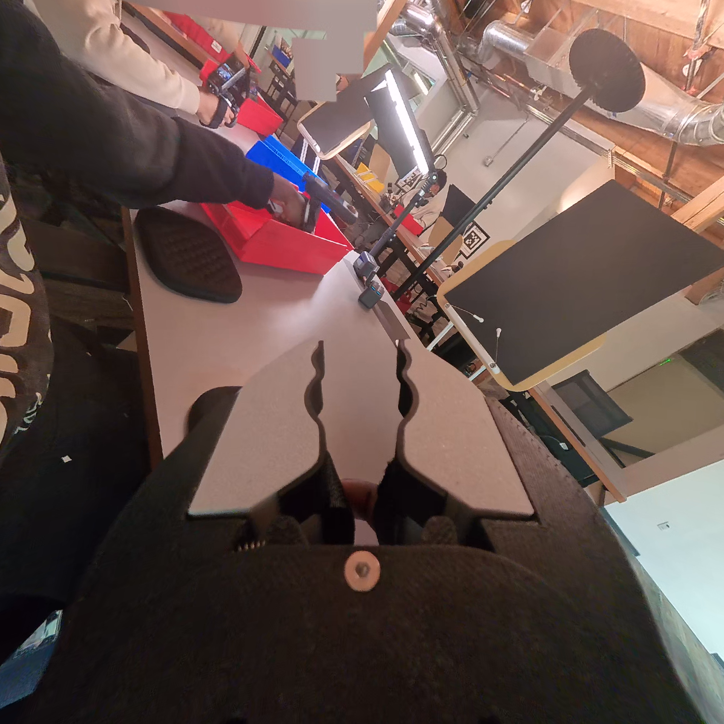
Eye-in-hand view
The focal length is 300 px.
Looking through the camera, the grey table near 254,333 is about 461 mm away.
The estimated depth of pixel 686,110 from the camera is 2414 mm.
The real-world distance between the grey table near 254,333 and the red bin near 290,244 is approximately 215 mm.
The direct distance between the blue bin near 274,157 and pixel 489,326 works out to 804 mm.
